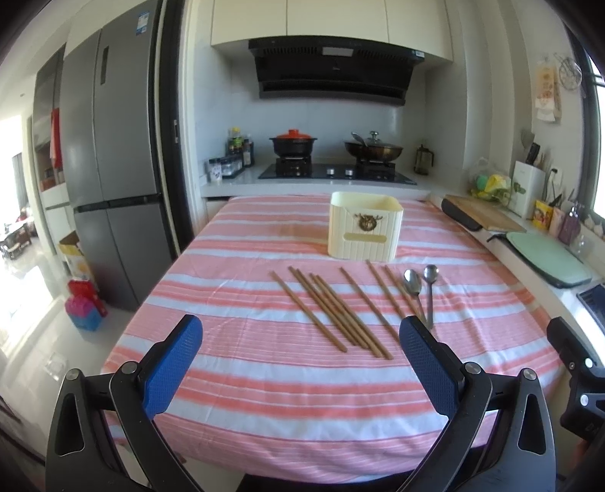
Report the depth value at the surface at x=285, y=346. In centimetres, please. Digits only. 31.7
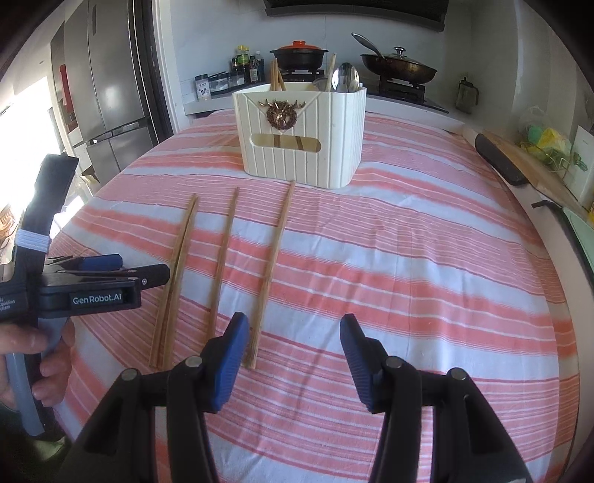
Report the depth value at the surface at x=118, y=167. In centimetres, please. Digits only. 97.9
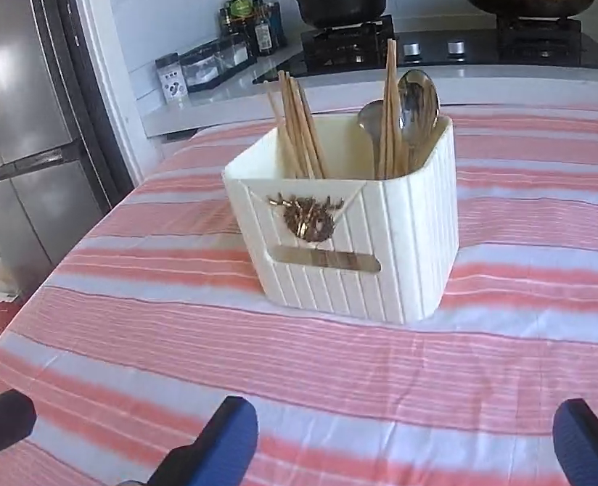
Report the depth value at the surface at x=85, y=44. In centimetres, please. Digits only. 79.2
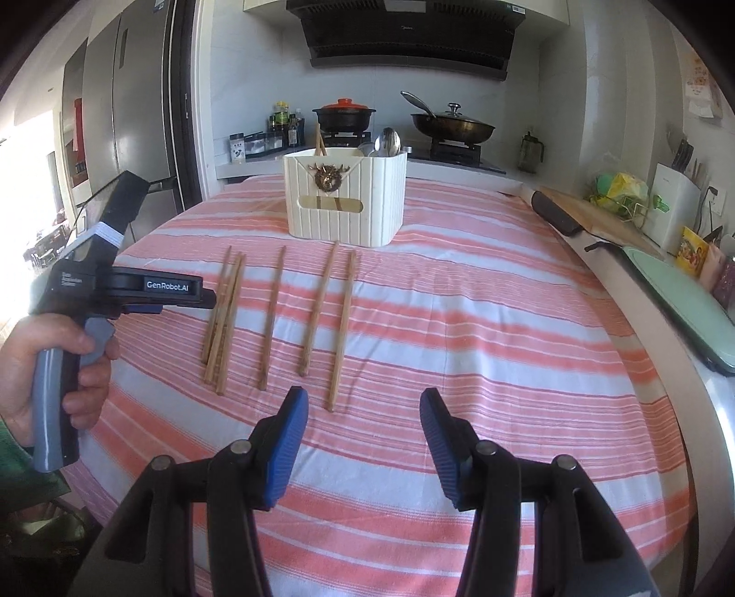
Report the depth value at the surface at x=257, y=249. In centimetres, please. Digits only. 37.2
